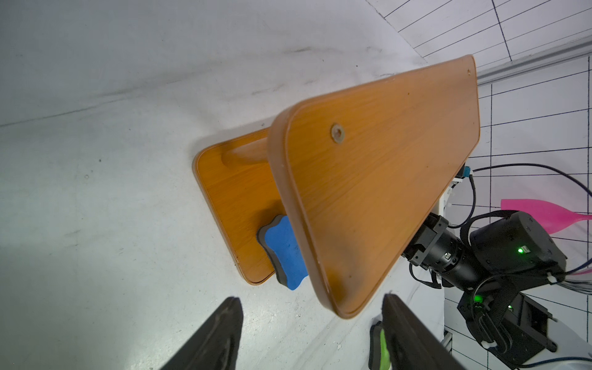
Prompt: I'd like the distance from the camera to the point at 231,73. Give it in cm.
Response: About 20.4 centimeters from the camera.

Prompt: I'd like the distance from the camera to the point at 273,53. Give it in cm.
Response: About 23.6 centimeters from the camera.

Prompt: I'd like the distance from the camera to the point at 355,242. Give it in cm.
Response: About 10.1 centimeters from the camera.

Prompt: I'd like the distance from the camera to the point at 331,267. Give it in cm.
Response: About 9.0 centimeters from the camera.

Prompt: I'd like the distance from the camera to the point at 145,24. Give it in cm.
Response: About 16.1 centimeters from the camera.

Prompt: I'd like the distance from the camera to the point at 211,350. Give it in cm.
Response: About 6.8 centimeters from the camera.

